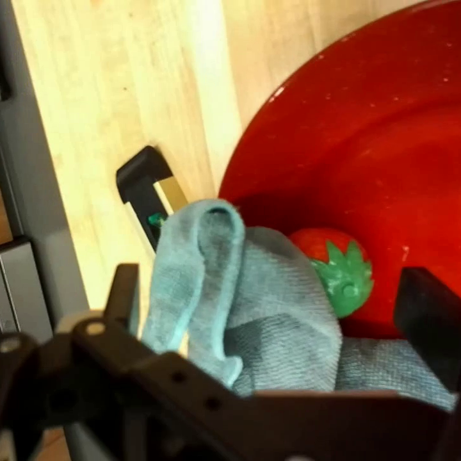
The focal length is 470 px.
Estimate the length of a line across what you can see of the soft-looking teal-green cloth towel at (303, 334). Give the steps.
Physical size ≈ 14.4 cm
Endpoints: (156, 258), (438, 405)
Size in pixels = √((438 - 156)² + (405 - 258)²) = 318 px
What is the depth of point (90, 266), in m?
0.42
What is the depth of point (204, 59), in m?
0.27
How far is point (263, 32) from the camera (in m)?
0.24
